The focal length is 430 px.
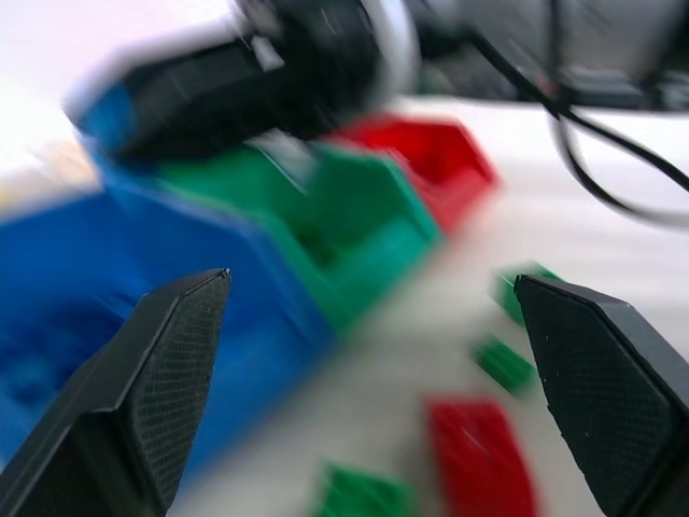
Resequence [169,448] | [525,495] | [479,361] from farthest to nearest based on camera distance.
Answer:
[479,361]
[525,495]
[169,448]

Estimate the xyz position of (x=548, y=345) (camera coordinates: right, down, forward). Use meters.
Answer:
(0.042, 0.018, 0.087)

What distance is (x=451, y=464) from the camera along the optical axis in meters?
0.15

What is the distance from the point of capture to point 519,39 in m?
0.18

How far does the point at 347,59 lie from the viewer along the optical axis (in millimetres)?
158

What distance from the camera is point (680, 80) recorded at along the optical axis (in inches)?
7.63

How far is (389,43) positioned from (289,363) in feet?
0.43

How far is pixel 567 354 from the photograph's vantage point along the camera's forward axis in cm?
8.0

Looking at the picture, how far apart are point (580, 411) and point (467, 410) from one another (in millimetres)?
102

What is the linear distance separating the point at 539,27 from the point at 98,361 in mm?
198

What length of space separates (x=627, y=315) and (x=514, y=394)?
143 mm

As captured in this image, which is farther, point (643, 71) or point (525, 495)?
point (643, 71)

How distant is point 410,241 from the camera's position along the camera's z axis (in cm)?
25.6

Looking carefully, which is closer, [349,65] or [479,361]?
[349,65]

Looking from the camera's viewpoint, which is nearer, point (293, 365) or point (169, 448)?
point (169, 448)

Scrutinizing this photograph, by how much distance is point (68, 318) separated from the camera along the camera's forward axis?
240 millimetres

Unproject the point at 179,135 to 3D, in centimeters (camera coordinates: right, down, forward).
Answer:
(-5.7, -4.3, 14.6)

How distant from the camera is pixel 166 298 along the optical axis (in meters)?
0.08

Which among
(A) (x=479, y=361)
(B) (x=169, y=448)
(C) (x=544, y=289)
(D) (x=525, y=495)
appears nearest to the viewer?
(B) (x=169, y=448)

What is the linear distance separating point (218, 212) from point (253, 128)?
5.2cm

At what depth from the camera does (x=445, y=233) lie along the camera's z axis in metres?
0.28

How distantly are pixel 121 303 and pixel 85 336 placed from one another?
0.03m

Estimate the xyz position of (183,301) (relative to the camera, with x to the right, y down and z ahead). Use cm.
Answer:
(-2.8, 0.7, 7.4)
